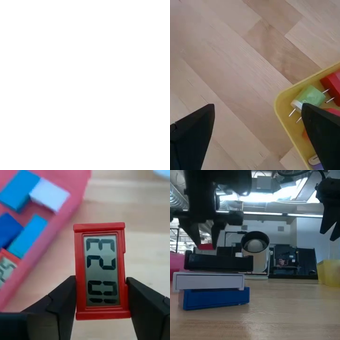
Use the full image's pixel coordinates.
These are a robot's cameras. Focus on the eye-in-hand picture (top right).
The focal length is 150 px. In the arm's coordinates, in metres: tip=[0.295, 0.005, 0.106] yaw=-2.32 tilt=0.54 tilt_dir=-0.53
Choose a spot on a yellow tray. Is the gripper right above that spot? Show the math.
Yellow tray: pixel (284, 111)
Spot straight below the gripper: (264, 111)
Offset right in the image ≈ 0.030 m
Offset up in the image ≈ 0.000 m
Image right, in the arm's axes = (cos(yaw), sin(yaw)) = (cos(-2.32), sin(-2.32)) = (-0.681, -0.732)
Image up, in the arm's axes = (-sin(yaw), cos(yaw)) = (0.732, -0.681)
Move = offset right · image right + offset up · image up = 0.030 · (-0.681, -0.732) + 0.000 · (0.732, -0.681) = (-0.020, -0.022) m
New position = tip + move = (0.295, 0.005) + (-0.020, -0.022) = (0.275, -0.017) m
Length of the move = √((-0.020)² + (-0.022)²) = 0.030 m
Lined up (within 0.02 m)? 0.030 ≥ 0.02, so no
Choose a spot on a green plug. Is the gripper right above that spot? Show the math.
Green plug: pixel (308, 98)
Spot straight below the gripper: (264, 111)
Offset right in the image ≈ 0.056 m
Offset up in the image ≈ 0.016 m
Image right, in the arm's axes = (cos(yaw), sin(yaw)) = (cos(-2.32), sin(-2.32)) = (-0.681, -0.732)
Image up, in the arm's axes = (-sin(yaw), cos(yaw)) = (0.732, -0.681)
Move = offset right · image right + offset up · image up = 0.056 · (-0.681, -0.732) + 0.016 · (0.732, -0.681) = (-0.026, -0.052) m
New position = tip + move = (0.295, 0.005) + (-0.026, -0.052) = (0.269, -0.047) m
Length of the move = √((-0.026)² + (-0.052)²) = 0.058 m
Lined up (within 0.02 m)? 0.058 ≥ 0.02, so no
